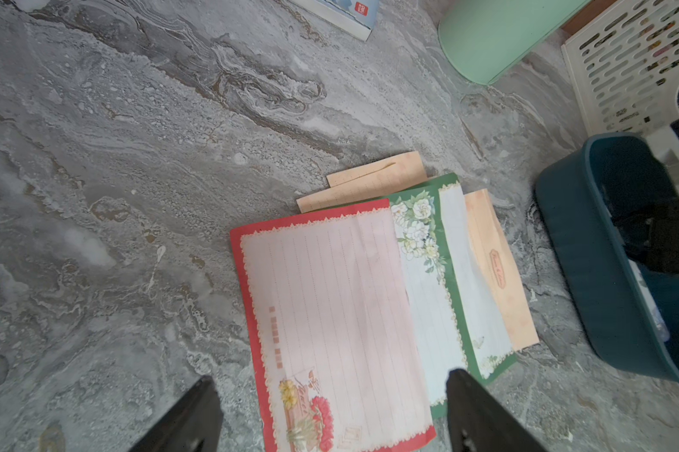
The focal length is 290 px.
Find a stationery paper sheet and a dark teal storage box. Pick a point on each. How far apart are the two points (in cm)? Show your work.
Stationery paper sheet: pixel (339, 375), depth ~ 21.4 cm
Dark teal storage box: pixel (612, 178), depth ~ 37.1 cm
Difference in the image plane ~ 38.7 cm
Depth difference = 37.1 - 21.4 = 15.7 cm
Total distance = sqrt(difference in the image plane**2 + depth difference**2) = sqrt(38.7**2 + 15.7**2) = 41.8 cm
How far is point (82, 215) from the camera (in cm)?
18.7
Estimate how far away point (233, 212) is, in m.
0.221
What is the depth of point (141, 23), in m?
0.235
